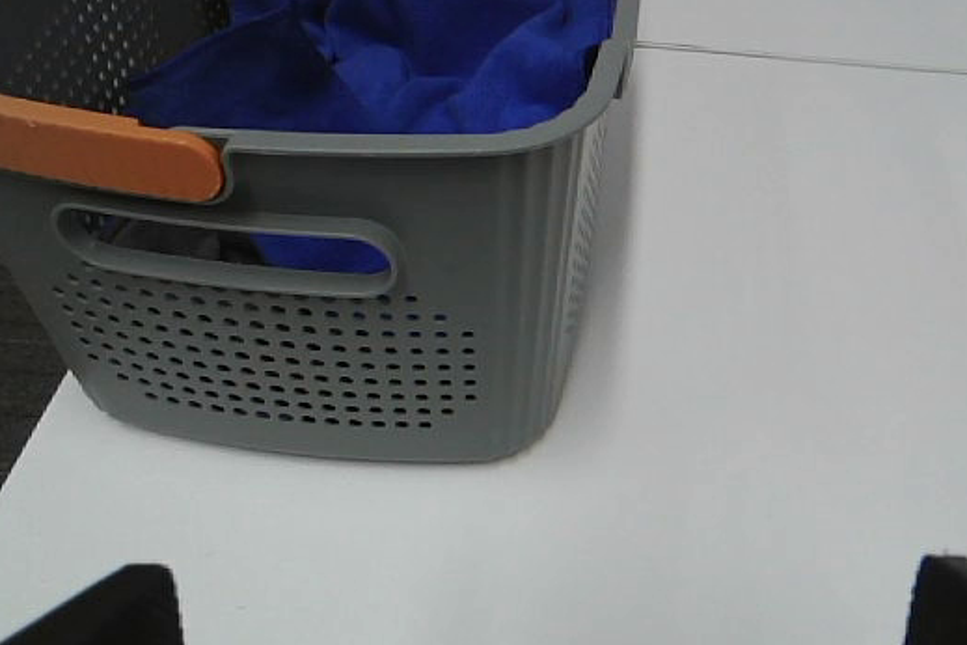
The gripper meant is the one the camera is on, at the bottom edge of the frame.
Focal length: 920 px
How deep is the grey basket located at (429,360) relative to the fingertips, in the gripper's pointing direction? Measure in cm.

25.3 cm

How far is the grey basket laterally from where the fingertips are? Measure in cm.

left by 4.3 cm

